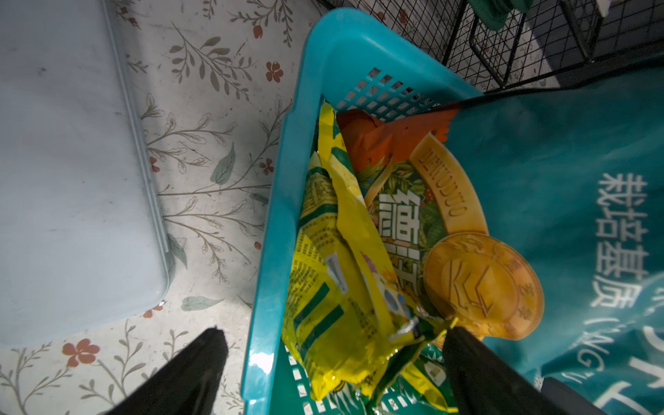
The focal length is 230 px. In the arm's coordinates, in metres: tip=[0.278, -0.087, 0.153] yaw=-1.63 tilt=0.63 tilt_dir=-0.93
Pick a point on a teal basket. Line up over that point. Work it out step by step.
Teal basket: pixel (363, 68)
Where the gripper would land: (306, 308)
Error right in the picture ≈ 0.051 m
Error up in the picture ≈ 0.129 m
Picture right, in the arm's axes = (cos(yaw), sin(yaw)) = (cos(-1.63), sin(-1.63)) = (-0.059, -0.998)
Picture up, in the arm's axes = (-sin(yaw), cos(yaw)) = (0.998, -0.059)
Move = error right * picture right + error up * picture up = 0.051 * (-0.059, -0.998) + 0.129 * (0.998, -0.059) = (0.126, -0.059) m
New position = tip + move = (0.278, -0.087) + (0.126, -0.059) = (0.404, -0.146) m
Distance to move = sqrt(0.126^2 + (-0.059)^2) = 0.139 m
Lined up to begin with (within 0.02 m)? 0.139 >= 0.02, so no
